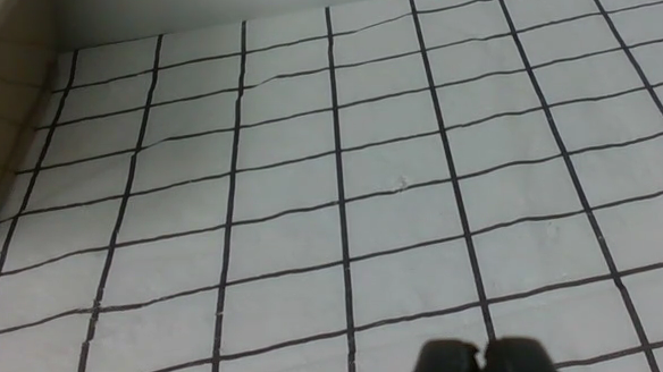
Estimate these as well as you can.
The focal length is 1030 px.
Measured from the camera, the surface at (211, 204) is 17.8 inches away.
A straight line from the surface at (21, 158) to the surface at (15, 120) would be 1.0 inches long.
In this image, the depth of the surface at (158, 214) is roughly 17.8 inches.
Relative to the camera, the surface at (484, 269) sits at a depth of 14.8 inches.
